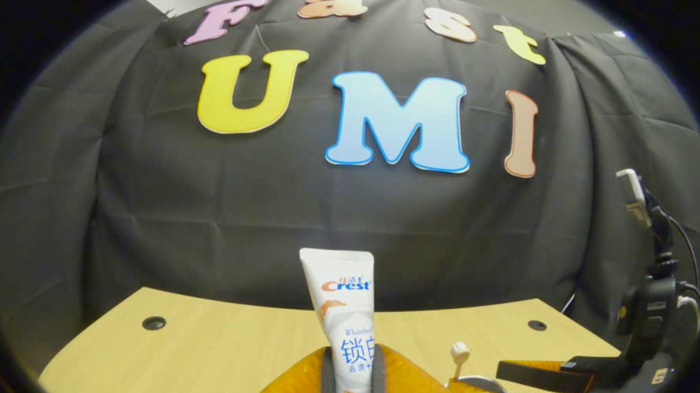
Q1. Give me the depth of the counter at pixel <189, 362>. Round it.
A1. about 11 in

Q2. Point <353, 307> — depth? Round it.
A2. about 4 in

Q3. how far point <232, 116> from the counter at pixel <189, 362>
Round it.
A3. about 29 in

Q4. From point <459, 96>, how far is point <377, 94>? Round it.
A4. about 11 in

Q5. what depth is point <459, 96> at
Round it.
A5. about 28 in

Q6. What depth would a depth sensor at the camera report for point <535, 342>? Round it.
A6. about 14 in

Q7. How far off is point <232, 116> from whoever took this picture? Round it.
A7. about 27 in

Q8. How much distance separates the camera from point <377, 94>? Round it.
A8. about 28 in

